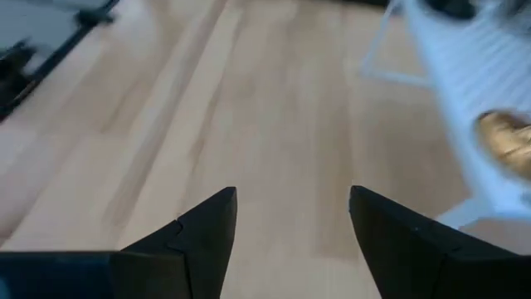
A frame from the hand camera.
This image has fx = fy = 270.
what's the in-plane offset to the gold stemmed holder located at (502,125) from the tool tip's line
Roughly is fine.

6 inches to the right, 0 inches up

how much further forward from the gripper tips to the gold stemmed holder located at (502,125)
Roughly is fine.

4 inches

